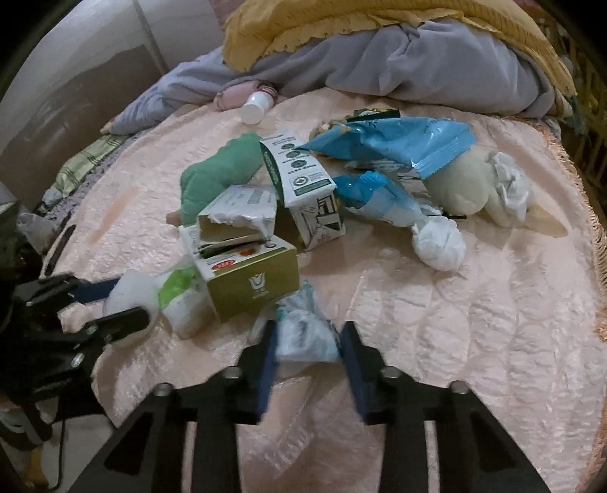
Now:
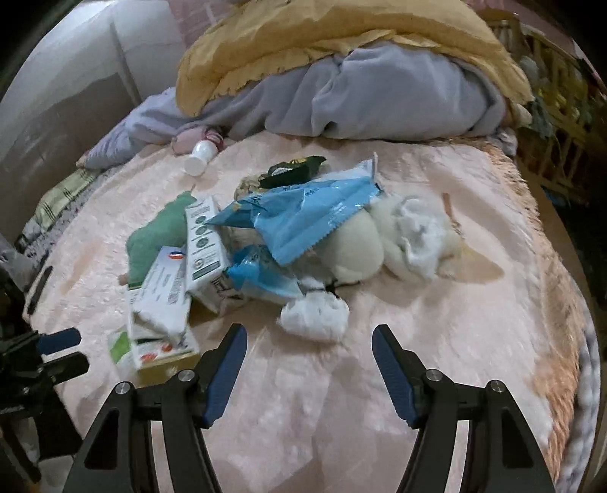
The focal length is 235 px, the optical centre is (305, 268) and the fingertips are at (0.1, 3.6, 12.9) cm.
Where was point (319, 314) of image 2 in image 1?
[448, 237]
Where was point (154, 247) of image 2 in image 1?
[217, 179]
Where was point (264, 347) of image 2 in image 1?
[374, 277]
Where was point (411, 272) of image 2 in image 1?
[507, 215]
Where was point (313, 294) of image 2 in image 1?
[438, 217]
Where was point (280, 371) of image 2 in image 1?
[397, 301]
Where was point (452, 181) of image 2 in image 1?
[518, 149]
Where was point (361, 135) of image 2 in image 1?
[431, 99]
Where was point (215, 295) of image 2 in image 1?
[313, 220]
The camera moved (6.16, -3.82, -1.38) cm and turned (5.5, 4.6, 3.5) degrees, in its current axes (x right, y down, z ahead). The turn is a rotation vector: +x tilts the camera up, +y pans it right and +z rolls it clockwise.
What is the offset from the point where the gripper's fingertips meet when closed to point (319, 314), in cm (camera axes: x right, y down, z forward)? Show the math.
Same point in image 1: (448, 237)
Lens distortion: too large to triangulate
Depth ≈ 13.6 cm
Right of the camera = (x - centre x) · depth / focal length = (319 - 305) · 13.6 / 235 = 0.8 cm
Down from the camera = (y - centre y) · depth / focal length = (314 - 268) · 13.6 / 235 = 2.7 cm
Offset = (right, down, depth) - fingertips = (0.8, 2.7, 13.6) - (0.1, 3.6, 12.9) = (0.7, -0.9, 0.7) cm
Between the fingers? maybe
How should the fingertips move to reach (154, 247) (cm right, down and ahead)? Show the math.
Same point in image 1: (217, 179)
Lens distortion: too large to triangulate
Depth ≈ 22.1 cm
Right of the camera ≈ -16.8 cm
Down from the camera ≈ -2.4 cm
Offset = (right, down, depth) - fingertips = (-16.8, -2.4, 22.1) - (0.1, 3.6, 12.9) = (-16.9, -6.0, 9.2) cm
Between the fingers? no
